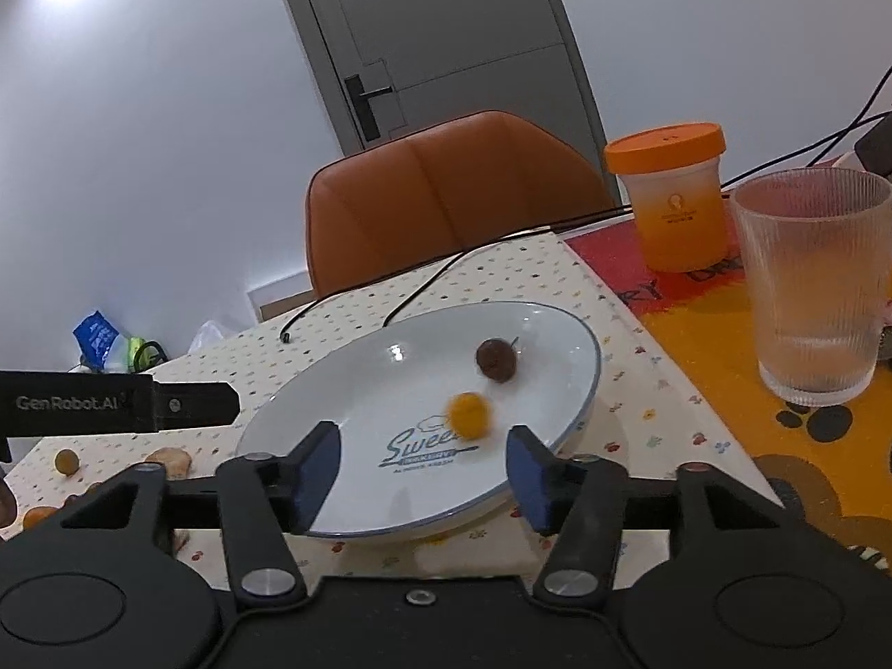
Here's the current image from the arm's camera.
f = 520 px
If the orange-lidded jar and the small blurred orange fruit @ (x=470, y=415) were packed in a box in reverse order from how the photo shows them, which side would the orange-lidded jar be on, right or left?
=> left
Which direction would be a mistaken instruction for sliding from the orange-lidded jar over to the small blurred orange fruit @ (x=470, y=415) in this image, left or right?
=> right
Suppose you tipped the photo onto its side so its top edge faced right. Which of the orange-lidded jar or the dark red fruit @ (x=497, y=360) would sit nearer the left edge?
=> the dark red fruit
